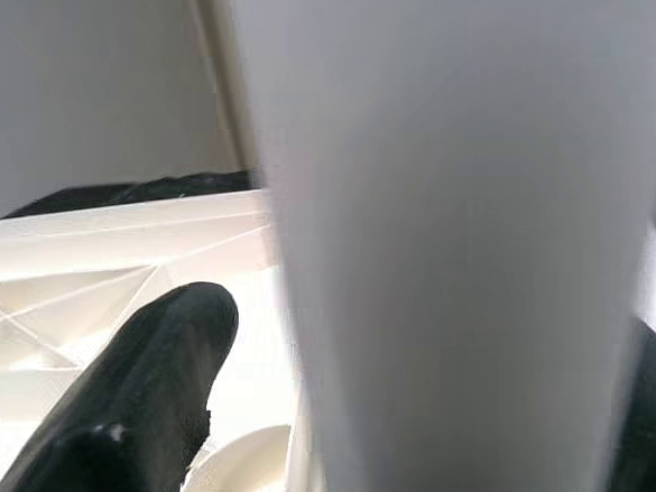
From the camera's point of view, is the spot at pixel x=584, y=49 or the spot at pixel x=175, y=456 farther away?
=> The spot at pixel x=175, y=456
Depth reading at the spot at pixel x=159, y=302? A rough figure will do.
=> 8 centimetres
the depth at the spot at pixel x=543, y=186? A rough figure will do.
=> 5 centimetres
